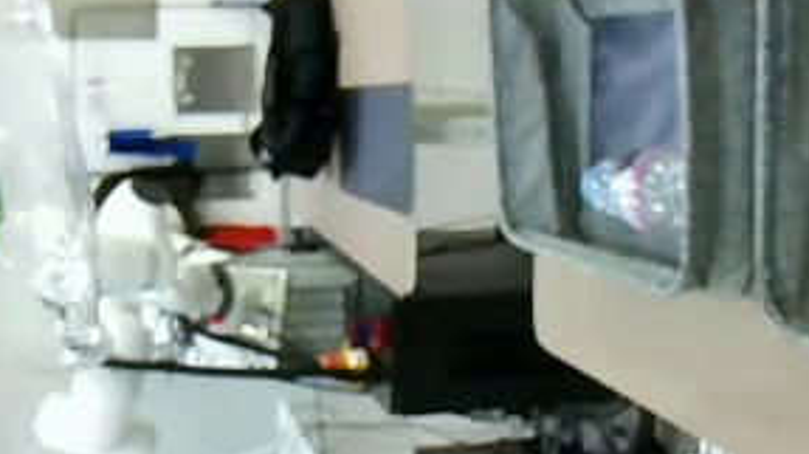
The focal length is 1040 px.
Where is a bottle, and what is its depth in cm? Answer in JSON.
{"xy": [641, 190], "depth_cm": 67.6}
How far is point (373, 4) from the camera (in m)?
1.986
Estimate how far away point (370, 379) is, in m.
2.071
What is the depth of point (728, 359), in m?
0.676
